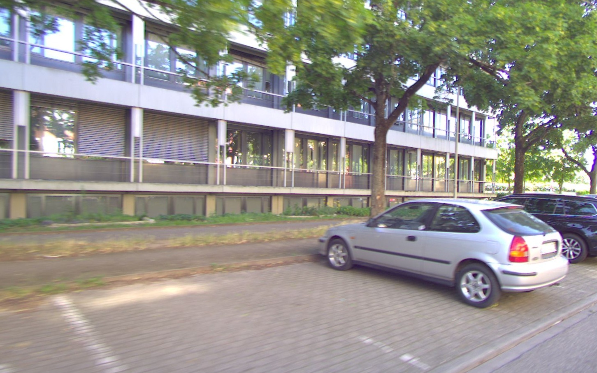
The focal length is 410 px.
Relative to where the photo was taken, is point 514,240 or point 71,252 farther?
point 71,252

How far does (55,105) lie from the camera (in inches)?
618

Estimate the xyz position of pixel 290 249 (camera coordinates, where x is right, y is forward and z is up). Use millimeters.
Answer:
(-157, 8412, -1262)

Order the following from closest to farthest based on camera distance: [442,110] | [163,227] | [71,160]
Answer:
1. [163,227]
2. [71,160]
3. [442,110]

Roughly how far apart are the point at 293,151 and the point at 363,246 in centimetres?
1481

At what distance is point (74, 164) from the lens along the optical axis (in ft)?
53.0

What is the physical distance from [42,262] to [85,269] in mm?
907

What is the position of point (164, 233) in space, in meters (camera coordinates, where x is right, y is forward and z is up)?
(-3.46, 10.66, -1.17)

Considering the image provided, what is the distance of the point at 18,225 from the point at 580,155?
126 ft

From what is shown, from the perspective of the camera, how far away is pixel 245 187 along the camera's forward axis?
19389 mm

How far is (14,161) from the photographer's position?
48.9ft

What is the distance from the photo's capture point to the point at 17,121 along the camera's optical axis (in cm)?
1403

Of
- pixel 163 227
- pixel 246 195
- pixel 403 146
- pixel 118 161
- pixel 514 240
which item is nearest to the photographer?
pixel 514 240

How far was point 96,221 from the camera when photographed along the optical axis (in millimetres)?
11632

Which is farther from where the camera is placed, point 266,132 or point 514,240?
point 266,132

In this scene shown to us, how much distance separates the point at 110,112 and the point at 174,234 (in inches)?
349

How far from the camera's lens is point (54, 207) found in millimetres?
15694

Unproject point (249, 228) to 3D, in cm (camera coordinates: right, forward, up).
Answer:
(-149, 1242, -121)

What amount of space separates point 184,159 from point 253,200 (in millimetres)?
4657

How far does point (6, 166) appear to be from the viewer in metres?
14.9

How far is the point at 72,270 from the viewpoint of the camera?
20.0 feet

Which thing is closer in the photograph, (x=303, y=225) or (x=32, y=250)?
(x=32, y=250)

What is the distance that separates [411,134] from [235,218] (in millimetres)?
17156
